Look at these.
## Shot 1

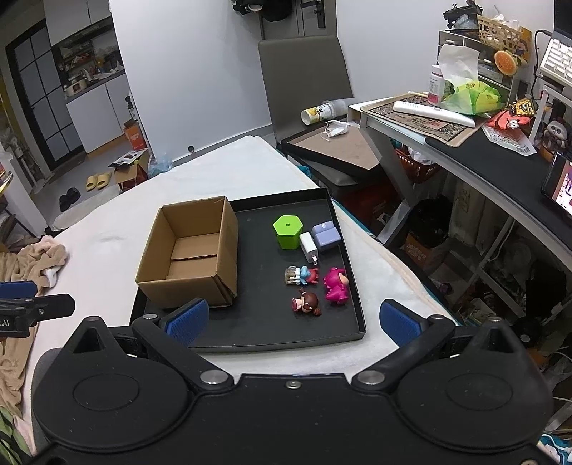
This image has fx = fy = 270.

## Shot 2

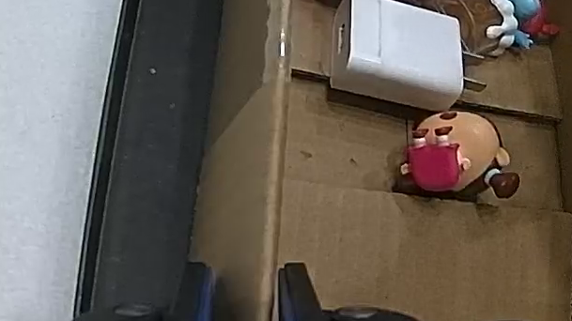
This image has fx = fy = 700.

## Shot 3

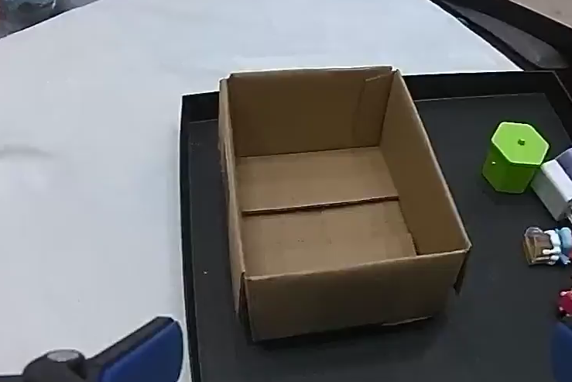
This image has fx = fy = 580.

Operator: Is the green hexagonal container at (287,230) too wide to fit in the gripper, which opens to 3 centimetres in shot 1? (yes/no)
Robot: Yes.
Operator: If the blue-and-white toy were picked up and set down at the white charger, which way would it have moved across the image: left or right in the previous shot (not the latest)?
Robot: left
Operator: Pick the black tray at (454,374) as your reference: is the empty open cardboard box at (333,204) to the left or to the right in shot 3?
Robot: left
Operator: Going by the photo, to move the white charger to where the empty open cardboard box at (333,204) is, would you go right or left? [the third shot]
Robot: left
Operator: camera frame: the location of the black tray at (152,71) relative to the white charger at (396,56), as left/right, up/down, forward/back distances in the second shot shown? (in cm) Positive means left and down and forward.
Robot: 8.8, 0.4, 1.5
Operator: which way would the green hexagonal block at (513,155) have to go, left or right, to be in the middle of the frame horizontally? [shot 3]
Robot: left
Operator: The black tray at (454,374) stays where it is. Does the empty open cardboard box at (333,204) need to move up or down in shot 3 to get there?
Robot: down
